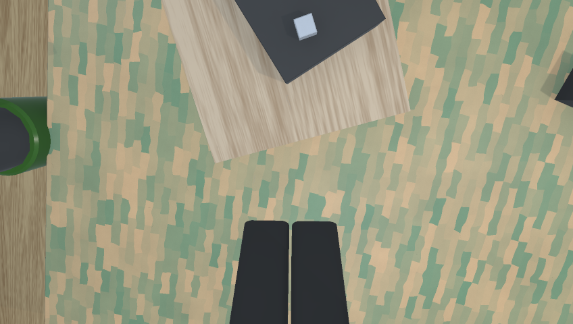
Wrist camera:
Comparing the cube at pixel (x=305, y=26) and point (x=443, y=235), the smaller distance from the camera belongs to the cube at pixel (x=305, y=26).
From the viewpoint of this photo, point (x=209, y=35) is 14.5 in away.
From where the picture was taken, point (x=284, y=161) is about 15.6 in away.
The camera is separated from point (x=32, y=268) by 45.6 in.
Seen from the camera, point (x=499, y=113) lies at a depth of 14.7 in.
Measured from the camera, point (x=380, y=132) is 15.1 in away.
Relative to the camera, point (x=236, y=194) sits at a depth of 16.1 in.
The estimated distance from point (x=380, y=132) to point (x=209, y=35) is 8.6 in.
